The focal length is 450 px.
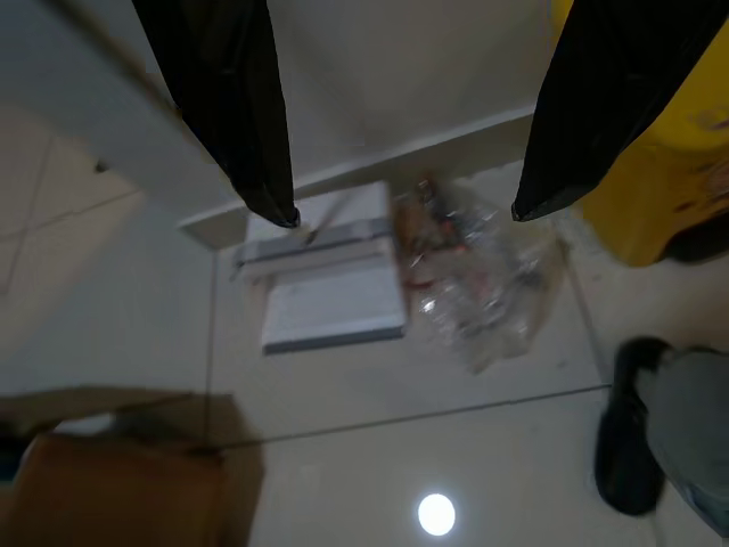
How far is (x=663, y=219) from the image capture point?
455 millimetres

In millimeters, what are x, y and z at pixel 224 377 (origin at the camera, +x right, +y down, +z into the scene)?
(-228, 158, 736)

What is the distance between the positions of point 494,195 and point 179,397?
613 mm

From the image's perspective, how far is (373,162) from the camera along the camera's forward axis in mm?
662

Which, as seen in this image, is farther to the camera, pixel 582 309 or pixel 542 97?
pixel 582 309

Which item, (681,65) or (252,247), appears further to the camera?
(252,247)

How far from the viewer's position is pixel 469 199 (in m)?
0.608

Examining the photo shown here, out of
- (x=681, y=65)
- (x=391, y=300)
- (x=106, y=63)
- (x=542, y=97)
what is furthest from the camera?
(x=391, y=300)

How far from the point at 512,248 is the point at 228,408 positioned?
0.491 m

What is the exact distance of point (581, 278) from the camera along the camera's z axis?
0.597 m

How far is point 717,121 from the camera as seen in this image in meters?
0.333

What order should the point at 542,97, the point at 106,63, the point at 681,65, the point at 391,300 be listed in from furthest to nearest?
the point at 391,300
the point at 106,63
the point at 542,97
the point at 681,65

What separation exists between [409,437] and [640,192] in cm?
39.2

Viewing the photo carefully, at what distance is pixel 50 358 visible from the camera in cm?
87.5

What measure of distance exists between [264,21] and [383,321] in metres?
0.588

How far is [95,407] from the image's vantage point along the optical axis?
2.670 feet

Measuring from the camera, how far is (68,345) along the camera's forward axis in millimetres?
872

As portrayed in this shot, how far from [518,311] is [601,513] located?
0.246 meters

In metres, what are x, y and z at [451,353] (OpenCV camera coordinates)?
(0.118, 0.098, 0.610)

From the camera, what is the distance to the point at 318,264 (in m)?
0.661

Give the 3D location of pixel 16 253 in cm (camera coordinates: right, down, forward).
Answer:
(-80.6, -6.3, 103.5)

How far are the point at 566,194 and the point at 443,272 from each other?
520 mm
